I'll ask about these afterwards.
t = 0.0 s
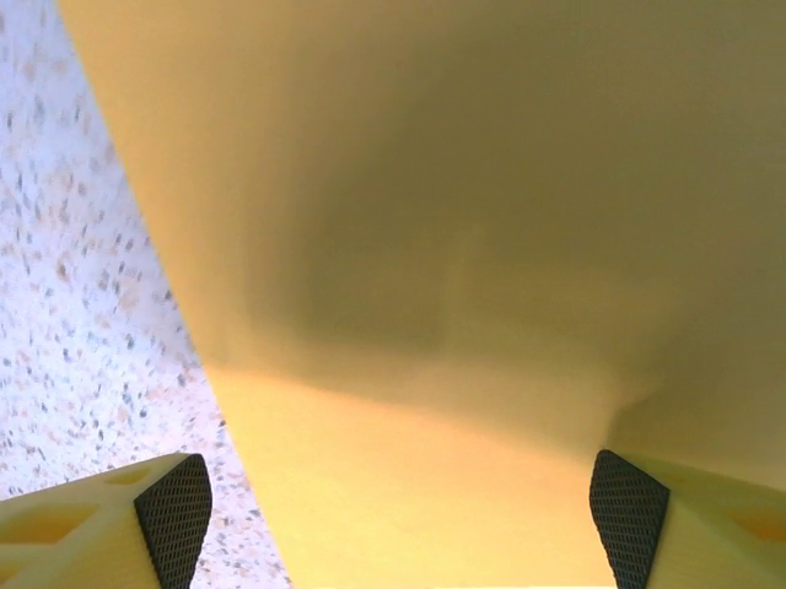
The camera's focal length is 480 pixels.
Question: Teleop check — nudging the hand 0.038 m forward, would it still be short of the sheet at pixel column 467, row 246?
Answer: Nope.

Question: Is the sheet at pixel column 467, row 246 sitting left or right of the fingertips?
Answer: right

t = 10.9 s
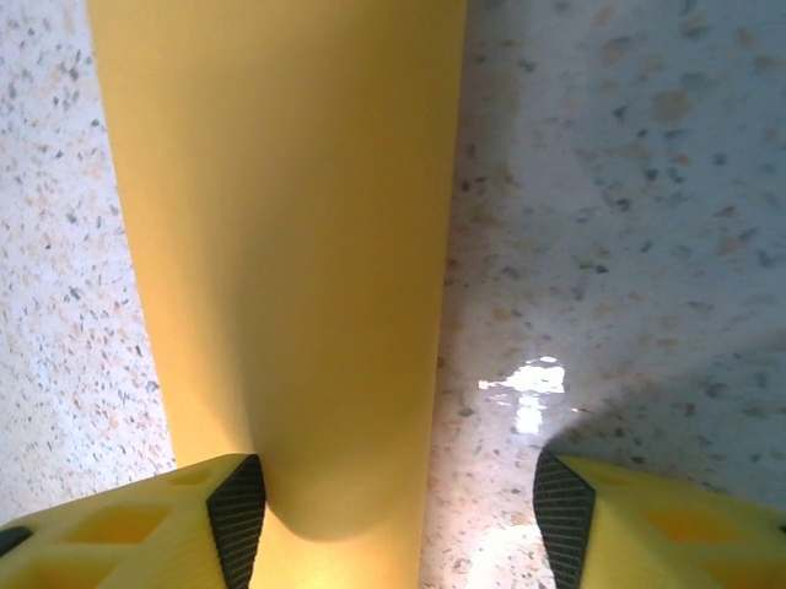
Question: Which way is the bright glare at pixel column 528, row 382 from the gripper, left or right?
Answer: right

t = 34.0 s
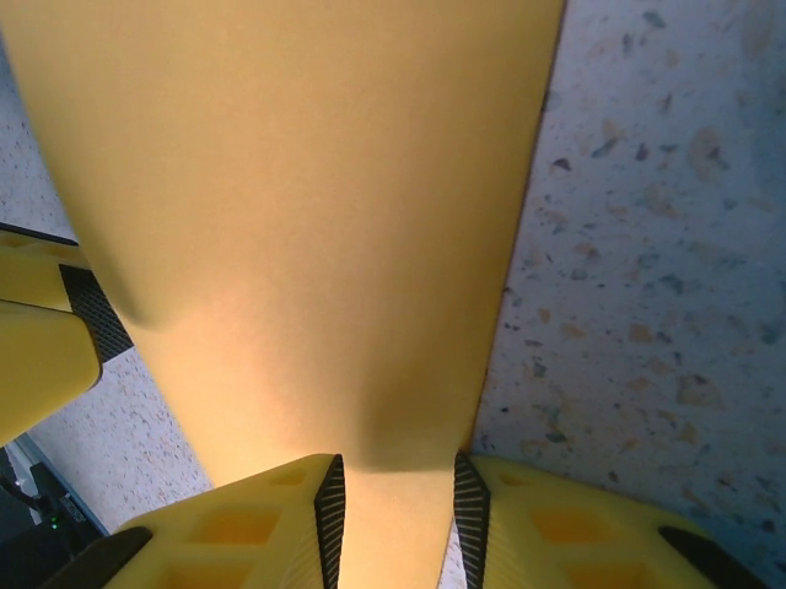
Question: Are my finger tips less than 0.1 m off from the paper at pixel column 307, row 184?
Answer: Yep.

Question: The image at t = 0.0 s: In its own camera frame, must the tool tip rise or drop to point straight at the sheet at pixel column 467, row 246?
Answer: up

